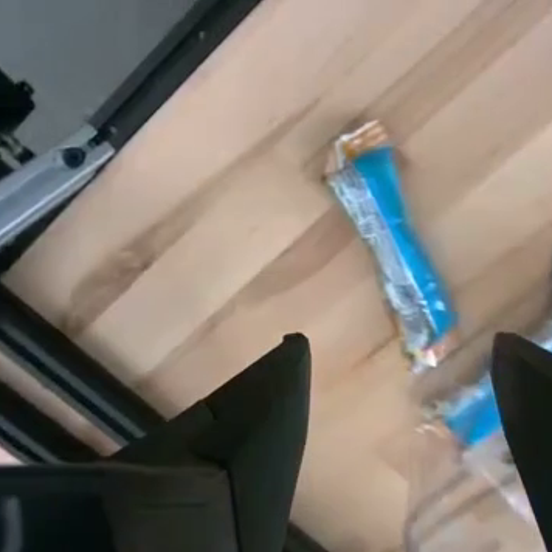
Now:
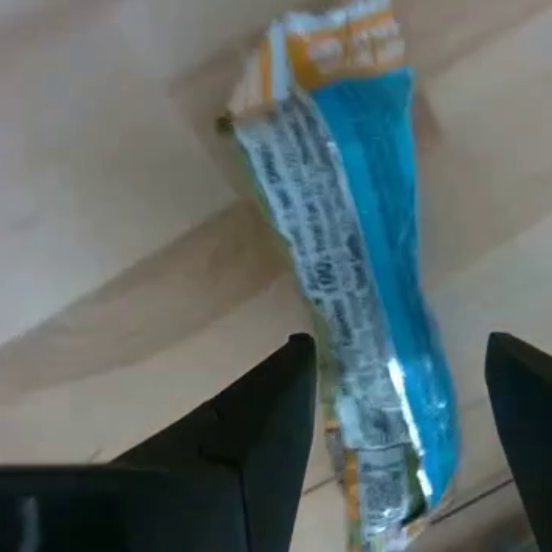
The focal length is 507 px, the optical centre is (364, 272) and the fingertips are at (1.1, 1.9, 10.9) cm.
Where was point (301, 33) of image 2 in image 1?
[346, 140]
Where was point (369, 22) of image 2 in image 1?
[370, 129]
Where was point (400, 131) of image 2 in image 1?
[388, 169]
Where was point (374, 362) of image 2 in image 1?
[396, 266]
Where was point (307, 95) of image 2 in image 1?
[351, 162]
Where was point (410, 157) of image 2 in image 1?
[394, 179]
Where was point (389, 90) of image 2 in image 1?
[380, 154]
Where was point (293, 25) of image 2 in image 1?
[343, 138]
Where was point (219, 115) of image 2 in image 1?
[321, 176]
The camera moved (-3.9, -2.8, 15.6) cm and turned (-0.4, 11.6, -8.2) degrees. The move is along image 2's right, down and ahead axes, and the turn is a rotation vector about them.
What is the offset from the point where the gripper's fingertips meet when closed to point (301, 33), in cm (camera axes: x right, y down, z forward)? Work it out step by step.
Same point in image 1: (346, 140)
Lens distortion: small
Corrected for the turn = (346, 140) rotated by (0.4, -11.6, 8.2) degrees = (261, 124)
Disparity in y = 124 - 33 = 91 px
Pixels from centre = 124 - 272 = -148 px
Depth = (focal length * move down - pixels from centre * move ahead) / disparity = (507 * (-2.8) - (-148) * 15.6) / 91 = (-1419.6 - (-2308.8)) / 91 = 889.2 / 91 = 9.8 cm
Right of the camera = (x - centre x) * depth / focal length = (301 - 364) * 9.8 / 507 = -1.2 cm
Down from the camera = (y - centre y) * depth / focal length = (33 - 272) * 9.8 / 507 = -4.6 cm
From the fingertips = (right, down, depth) - fingertips = (-1.2, -4.6, 9.8) - (1.1, 1.9, 10.9) = (-2.3, -6.5, -1.1) cm
Between the fingers? no
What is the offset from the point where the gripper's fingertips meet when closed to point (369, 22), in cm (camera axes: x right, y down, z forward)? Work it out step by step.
Same point in image 1: (370, 129)
Lens distortion: small
Corrected for the turn = (370, 129) rotated by (0.4, -11.6, 8.2) degrees = (288, 118)
Disparity in y = 118 - 22 = 96 px
Pixels from centre = 118 - 272 = -154 px
Depth = (focal length * move down - pixels from centre * move ahead) / disparity = (507 * (-2.8) - (-154) * 15.6) / 96 = (-1419.6 - (-2402.4)) / 96 = 982.8 / 96 = 10.2 cm
Right of the camera = (x - centre x) * depth / focal length = (369 - 364) * 10.2 / 507 = 0.1 cm
Down from the camera = (y - centre y) * depth / focal length = (22 - 272) * 10.2 / 507 = -5.0 cm
From the fingertips = (right, down, depth) - fingertips = (0.1, -5.0, 10.2) - (1.1, 1.9, 10.9) = (-1.0, -6.9, -0.7) cm
Between the fingers? no
